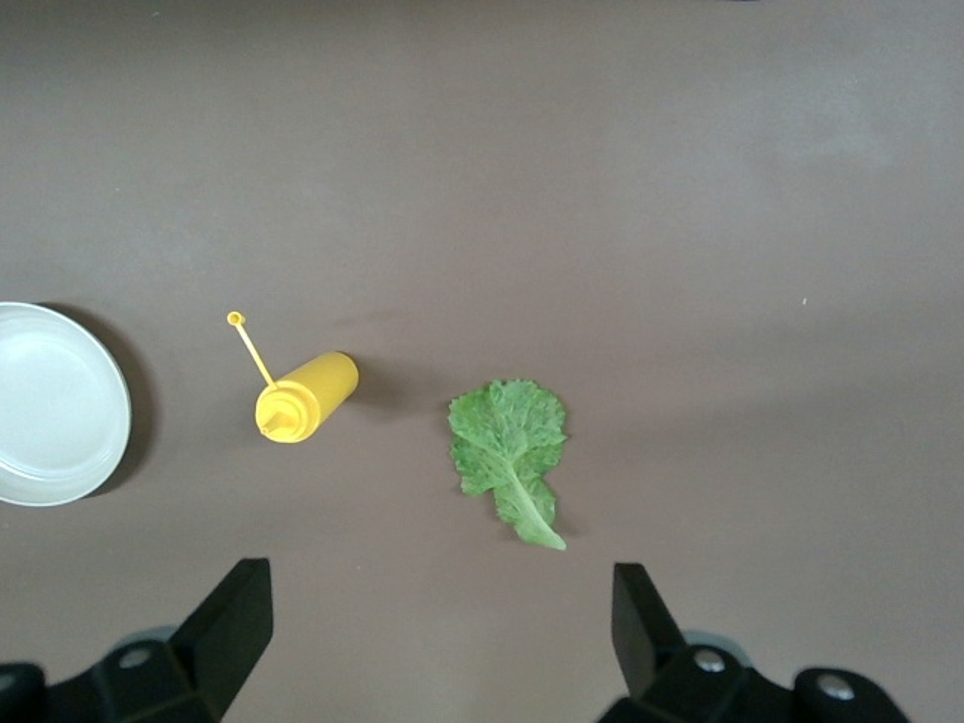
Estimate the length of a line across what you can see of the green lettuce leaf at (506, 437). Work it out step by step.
Physical size ≈ 13.9 cm
Edge pixels: (506, 380), (506, 523)
Size in the image = 523 - 380 = 143 px
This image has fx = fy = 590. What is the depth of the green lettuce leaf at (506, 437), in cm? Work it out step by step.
Distance = focal length × physical size / size in the image = 590 × 13.9 / 143 = 57.3 cm
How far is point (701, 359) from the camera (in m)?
0.557
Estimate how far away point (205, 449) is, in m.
0.577
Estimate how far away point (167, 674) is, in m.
0.104
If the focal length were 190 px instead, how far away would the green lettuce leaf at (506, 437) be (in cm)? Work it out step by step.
Distance = focal length × physical size / size in the image = 190 × 13.9 / 143 = 18.5 cm
